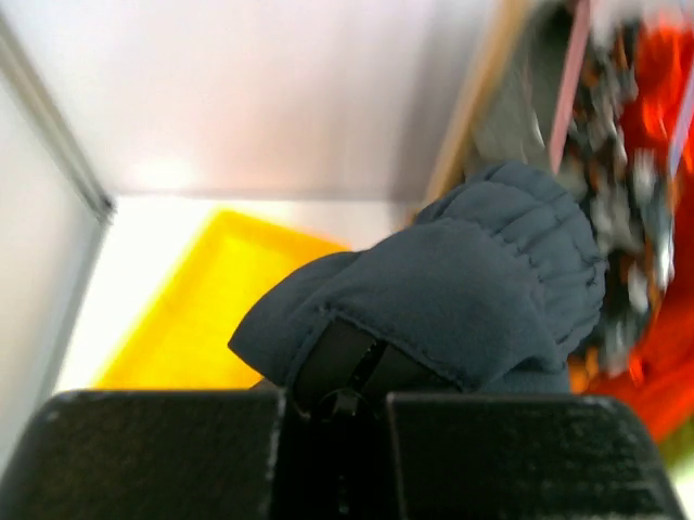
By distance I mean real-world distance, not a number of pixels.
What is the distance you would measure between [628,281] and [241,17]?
20.70 inches

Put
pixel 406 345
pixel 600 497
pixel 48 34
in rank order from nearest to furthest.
1. pixel 600 497
2. pixel 406 345
3. pixel 48 34

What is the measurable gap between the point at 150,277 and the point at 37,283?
156 millimetres

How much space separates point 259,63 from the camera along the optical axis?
0.59 metres

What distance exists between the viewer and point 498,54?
0.40m

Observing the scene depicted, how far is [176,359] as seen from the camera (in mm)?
646

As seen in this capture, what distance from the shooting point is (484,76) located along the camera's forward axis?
426 millimetres

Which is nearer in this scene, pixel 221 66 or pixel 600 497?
pixel 600 497

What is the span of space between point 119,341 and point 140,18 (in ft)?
1.48

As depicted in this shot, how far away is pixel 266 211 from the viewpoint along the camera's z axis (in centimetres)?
81.9

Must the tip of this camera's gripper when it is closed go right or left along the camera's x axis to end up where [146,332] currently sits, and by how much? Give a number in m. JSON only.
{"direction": "left", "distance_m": 0.283}

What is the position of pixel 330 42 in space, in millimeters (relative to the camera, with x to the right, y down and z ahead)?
(-16, -293, 576)

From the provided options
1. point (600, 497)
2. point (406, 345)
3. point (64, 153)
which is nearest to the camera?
point (600, 497)

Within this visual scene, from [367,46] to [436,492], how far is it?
0.63 metres

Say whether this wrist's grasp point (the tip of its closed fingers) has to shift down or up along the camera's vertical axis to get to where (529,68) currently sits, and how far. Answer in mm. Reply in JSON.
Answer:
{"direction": "up", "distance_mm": 197}

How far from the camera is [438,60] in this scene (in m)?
0.60

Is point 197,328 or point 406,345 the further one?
point 197,328

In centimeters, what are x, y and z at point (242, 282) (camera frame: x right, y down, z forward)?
(-17.1, 3.7, 73.1)

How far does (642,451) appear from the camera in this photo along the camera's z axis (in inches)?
1.27

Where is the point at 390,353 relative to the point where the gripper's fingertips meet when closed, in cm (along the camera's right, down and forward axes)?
(1.3, 0.4, -5.1)

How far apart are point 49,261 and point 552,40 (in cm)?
71.7

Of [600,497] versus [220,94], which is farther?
[220,94]

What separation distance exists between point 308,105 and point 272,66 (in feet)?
0.26

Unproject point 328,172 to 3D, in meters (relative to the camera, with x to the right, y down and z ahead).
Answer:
(-0.027, -0.158, 0.773)

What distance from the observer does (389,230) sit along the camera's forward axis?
81.7 cm

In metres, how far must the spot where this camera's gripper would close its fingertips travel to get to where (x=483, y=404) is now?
0.12

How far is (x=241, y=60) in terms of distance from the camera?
59.1cm
